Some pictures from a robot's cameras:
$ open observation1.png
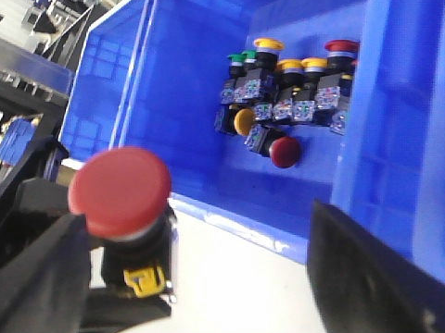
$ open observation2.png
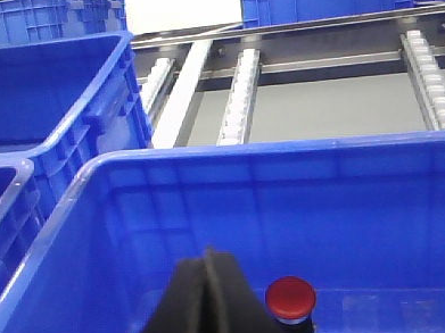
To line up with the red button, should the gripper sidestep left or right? Right
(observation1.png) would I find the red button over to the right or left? Left
